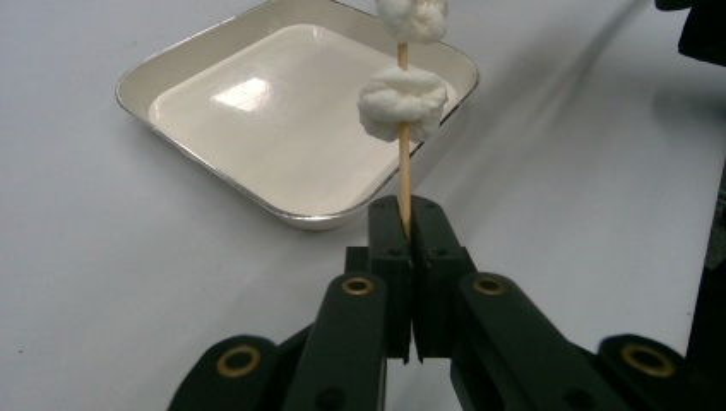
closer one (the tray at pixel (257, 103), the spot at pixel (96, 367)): spot at pixel (96, 367)
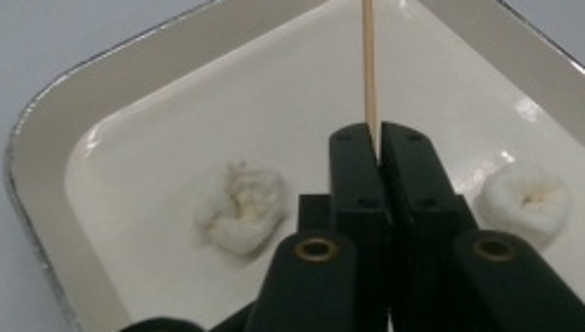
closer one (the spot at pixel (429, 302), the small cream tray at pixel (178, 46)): spot at pixel (429, 302)
